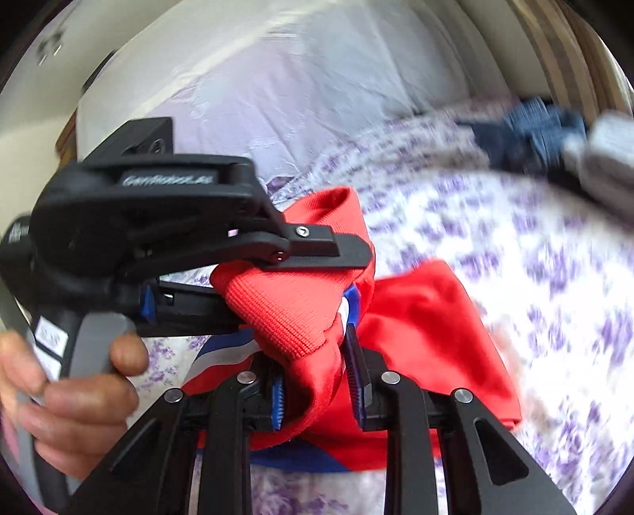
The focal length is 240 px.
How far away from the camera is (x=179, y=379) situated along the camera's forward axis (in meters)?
0.219

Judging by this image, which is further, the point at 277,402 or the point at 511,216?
the point at 511,216

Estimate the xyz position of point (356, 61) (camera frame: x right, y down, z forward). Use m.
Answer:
(0.121, -0.661, 0.556)

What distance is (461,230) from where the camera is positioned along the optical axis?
0.257m

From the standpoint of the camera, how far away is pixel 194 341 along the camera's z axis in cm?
27.3

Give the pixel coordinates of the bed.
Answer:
(554,277)

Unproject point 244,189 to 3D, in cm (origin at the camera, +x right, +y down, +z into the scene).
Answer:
(-2.1, -2.3, 6.4)

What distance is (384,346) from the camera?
144mm

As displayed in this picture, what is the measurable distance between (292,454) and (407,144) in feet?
2.336

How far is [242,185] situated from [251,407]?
0.223ft

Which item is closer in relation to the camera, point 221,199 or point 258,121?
point 221,199

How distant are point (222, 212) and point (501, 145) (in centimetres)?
53.1

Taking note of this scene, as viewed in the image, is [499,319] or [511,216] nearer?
[499,319]

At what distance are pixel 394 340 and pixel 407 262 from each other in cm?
11.8

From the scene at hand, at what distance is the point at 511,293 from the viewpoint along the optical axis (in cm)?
14.8

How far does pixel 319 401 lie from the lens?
8.4 centimetres

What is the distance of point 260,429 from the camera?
65mm

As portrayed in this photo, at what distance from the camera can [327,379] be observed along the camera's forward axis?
0.087 metres
